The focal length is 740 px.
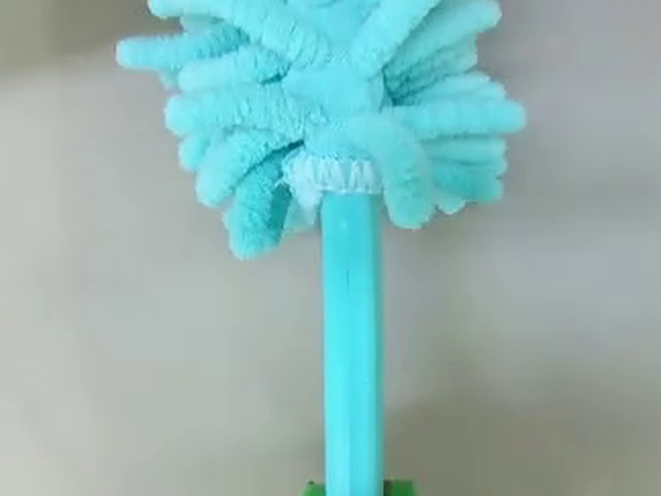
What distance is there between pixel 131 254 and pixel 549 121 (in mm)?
144

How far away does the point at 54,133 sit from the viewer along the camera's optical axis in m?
0.261

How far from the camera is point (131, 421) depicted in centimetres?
25.3

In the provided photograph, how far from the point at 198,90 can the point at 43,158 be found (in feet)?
0.530

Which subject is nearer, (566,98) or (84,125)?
(566,98)

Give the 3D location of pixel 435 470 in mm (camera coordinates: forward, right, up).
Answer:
(218, 32, -67)

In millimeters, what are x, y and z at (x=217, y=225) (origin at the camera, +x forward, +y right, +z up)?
(239, -36, 8)

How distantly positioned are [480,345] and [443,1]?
4.58 inches

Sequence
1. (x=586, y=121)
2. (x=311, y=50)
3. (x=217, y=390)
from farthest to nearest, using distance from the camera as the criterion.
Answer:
(x=217, y=390) > (x=586, y=121) > (x=311, y=50)

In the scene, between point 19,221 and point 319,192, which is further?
point 19,221

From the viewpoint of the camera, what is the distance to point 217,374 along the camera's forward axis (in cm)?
24.1

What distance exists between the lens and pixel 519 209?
0.208 meters

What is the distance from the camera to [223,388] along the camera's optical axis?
0.241 meters

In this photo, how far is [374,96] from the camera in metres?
0.121

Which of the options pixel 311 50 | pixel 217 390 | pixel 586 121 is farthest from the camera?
pixel 217 390

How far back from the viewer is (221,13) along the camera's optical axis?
122mm

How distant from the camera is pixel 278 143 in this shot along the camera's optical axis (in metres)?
0.124

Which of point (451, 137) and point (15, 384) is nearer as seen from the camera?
point (451, 137)

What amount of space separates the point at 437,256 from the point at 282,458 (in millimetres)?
82

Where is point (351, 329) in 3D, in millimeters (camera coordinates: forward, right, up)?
(120, 3, -13)

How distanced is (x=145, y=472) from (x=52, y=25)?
0.170 metres

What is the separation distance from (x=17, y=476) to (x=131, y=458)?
0.060 metres

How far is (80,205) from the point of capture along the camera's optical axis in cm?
25.7
